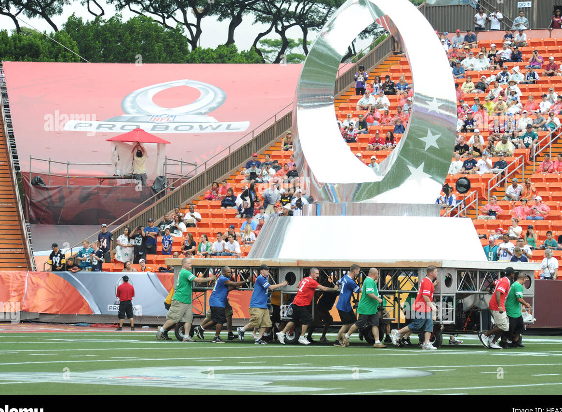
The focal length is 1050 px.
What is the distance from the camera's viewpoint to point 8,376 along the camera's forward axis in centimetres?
1219

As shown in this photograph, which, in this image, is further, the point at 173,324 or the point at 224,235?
the point at 224,235

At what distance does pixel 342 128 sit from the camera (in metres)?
36.1

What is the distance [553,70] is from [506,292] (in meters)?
19.3

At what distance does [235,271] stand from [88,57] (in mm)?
50349

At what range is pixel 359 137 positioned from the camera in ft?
117

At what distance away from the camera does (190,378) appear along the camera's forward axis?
12295mm

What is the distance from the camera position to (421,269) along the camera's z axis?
1927 cm

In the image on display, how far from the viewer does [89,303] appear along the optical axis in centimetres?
2699

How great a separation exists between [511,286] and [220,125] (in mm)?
27238

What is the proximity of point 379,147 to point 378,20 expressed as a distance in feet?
39.6

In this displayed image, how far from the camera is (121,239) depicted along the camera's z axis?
31.4 m

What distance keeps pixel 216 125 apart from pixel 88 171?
5889mm

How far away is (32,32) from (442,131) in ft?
183

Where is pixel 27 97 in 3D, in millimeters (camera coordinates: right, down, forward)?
(-11190, -4780, 46418)

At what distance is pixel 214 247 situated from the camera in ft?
95.9

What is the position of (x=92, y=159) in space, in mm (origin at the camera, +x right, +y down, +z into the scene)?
(-7954, -1981, 44277)

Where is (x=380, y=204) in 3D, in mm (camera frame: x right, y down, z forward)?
(2012, -24, 21213)

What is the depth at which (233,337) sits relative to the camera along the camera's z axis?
21.6 metres

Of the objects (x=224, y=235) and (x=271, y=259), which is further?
(x=224, y=235)

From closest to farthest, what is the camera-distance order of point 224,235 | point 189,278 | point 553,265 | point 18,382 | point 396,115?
point 18,382 → point 189,278 → point 553,265 → point 224,235 → point 396,115
